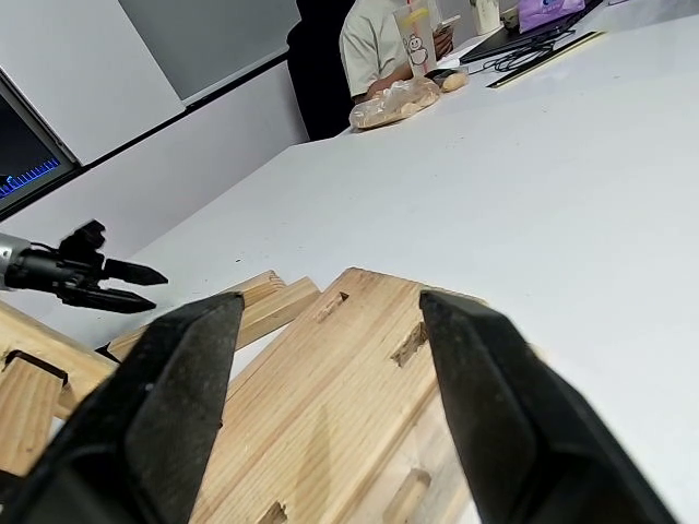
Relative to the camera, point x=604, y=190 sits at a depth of 25.4 cm.
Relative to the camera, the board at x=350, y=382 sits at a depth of 19.7 cm.
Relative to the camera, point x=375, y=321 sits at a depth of 23.0 cm.
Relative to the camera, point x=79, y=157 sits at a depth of 111.1 cm.
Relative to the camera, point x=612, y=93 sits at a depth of 35.9 cm.
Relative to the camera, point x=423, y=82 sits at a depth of 65.3 cm.
